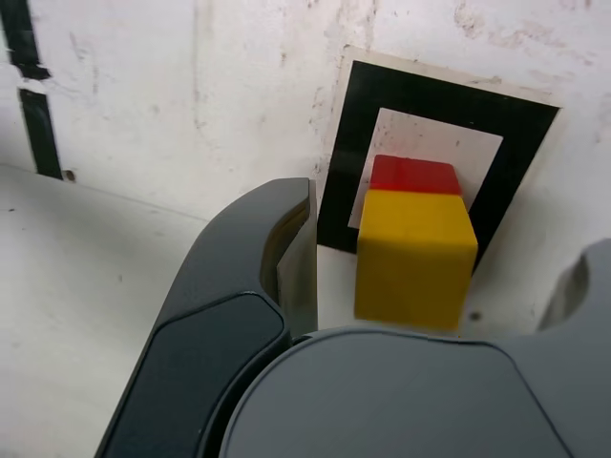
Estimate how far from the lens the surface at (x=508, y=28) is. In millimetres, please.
158 millimetres
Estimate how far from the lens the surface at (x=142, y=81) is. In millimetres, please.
202 millimetres
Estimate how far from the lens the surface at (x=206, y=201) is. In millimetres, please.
232 millimetres
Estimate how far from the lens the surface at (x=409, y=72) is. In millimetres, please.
175 millimetres
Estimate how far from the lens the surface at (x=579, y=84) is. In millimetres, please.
163 millimetres
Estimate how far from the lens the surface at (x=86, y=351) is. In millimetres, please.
335 millimetres
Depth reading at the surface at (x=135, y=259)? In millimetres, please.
267 millimetres
